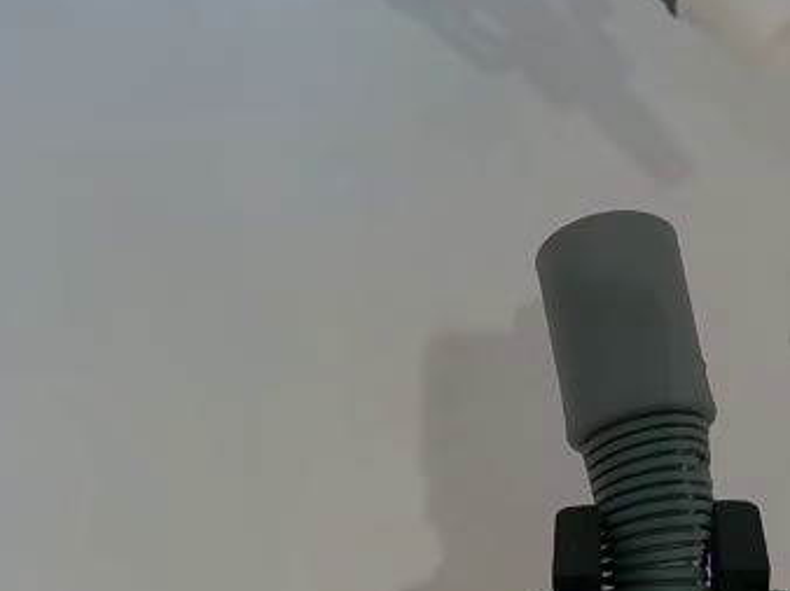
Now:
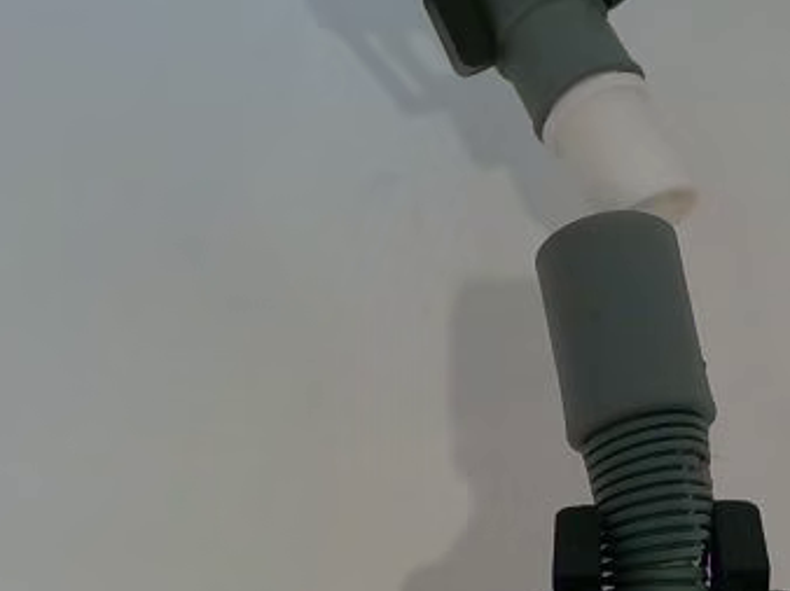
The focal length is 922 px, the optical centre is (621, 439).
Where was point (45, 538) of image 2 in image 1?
[23, 492]
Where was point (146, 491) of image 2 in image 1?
[114, 445]
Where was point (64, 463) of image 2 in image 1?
[35, 424]
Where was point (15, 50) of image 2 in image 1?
out of view
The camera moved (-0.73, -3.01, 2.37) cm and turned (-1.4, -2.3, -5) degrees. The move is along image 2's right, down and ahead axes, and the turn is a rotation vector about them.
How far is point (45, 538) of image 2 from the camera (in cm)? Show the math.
In image 1: (23, 492)
Lens distortion: too large to triangulate
Estimated depth ≈ 22.7 cm
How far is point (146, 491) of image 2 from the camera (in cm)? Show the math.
In image 1: (114, 445)
Lens distortion: small
With the camera's turn undone = (114, 445) rotated by (1.4, 2.3, 5) degrees = (163, 381)
Disparity in y = 381 - 491 = -110 px
Pixels from centre = 381 - 439 = -58 px
Depth = (focal length * move down - pixels from centre * move ahead) / disparity = (922 * (-3.01) - (-58) * 2.37) / (-110) = (-2775.22 - (-137.46)) / (-110) = -2637.76 / (-110) = 24.0 cm
